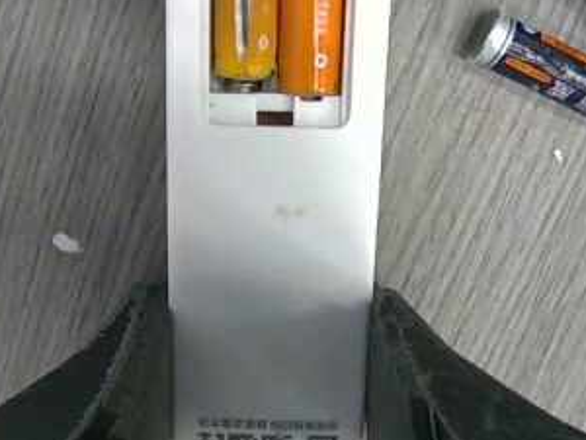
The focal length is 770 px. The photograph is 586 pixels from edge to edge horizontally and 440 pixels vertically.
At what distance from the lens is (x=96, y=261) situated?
0.149 m

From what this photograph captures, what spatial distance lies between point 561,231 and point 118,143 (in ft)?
0.288

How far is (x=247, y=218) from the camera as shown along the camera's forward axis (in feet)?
0.414

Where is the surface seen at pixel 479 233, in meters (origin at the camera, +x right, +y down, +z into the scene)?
(0.037, 0.003, 0.151)

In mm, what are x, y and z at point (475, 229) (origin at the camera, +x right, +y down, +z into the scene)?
(36, 2, 151)

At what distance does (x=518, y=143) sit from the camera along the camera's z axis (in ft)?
0.481

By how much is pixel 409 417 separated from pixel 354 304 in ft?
0.150

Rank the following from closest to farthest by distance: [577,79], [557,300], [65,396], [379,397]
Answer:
[65,396] < [379,397] < [577,79] < [557,300]

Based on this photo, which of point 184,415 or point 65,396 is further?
point 184,415

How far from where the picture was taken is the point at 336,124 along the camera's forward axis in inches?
4.90

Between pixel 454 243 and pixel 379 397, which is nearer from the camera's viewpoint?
pixel 379 397

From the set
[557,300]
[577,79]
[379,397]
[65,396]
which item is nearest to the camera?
[65,396]

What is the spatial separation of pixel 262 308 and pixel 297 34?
4.6 cm

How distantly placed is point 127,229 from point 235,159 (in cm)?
3.5

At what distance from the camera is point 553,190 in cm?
14.9

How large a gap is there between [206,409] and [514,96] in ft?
0.265

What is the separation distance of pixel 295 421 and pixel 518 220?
0.058 metres

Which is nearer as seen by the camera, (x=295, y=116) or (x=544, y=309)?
(x=295, y=116)

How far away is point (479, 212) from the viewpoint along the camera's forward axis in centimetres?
15.0

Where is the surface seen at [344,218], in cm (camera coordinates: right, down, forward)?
(0.9, 0.0, 12.7)

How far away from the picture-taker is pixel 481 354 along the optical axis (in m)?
0.158

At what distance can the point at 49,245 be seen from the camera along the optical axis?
0.148 meters

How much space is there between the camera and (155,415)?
10.5 cm
